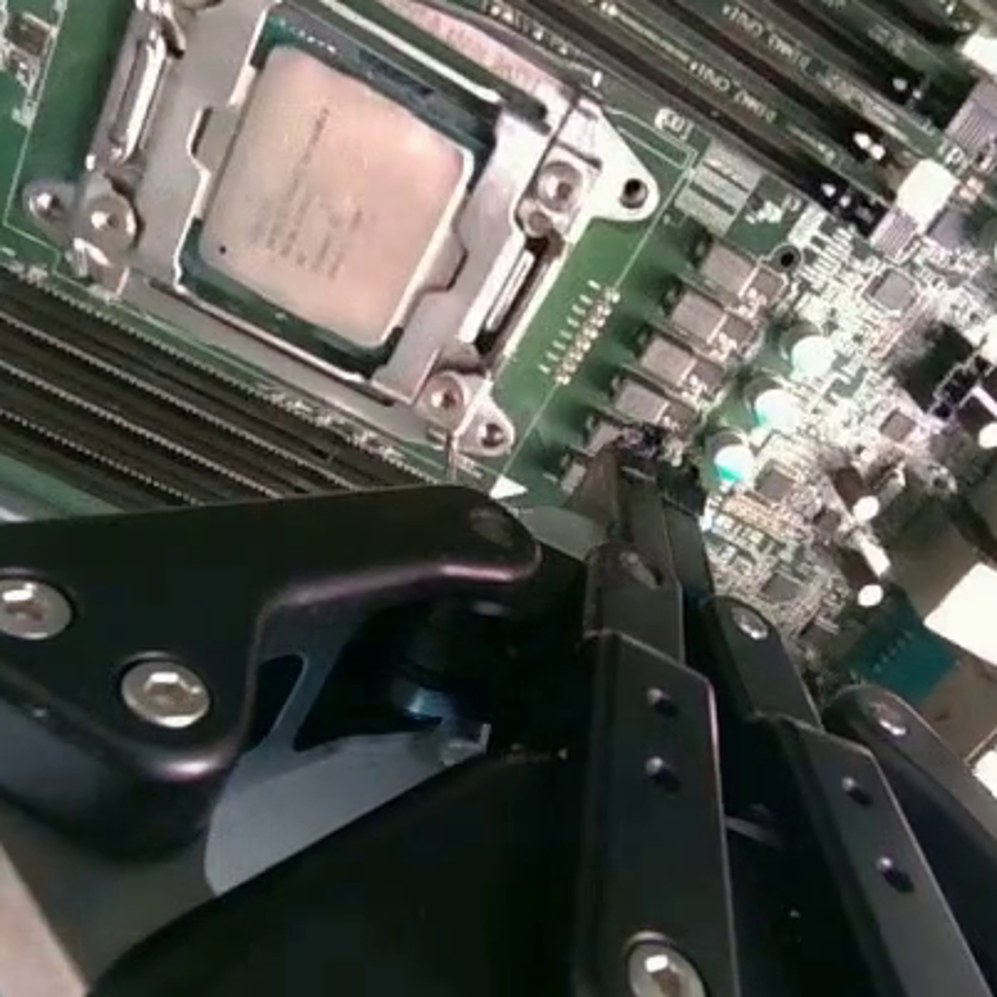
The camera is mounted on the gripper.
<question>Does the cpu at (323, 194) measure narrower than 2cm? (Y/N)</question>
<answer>N</answer>
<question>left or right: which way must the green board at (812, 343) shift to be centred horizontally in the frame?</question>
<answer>left</answer>
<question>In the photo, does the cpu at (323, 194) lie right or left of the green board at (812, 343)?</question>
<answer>left</answer>
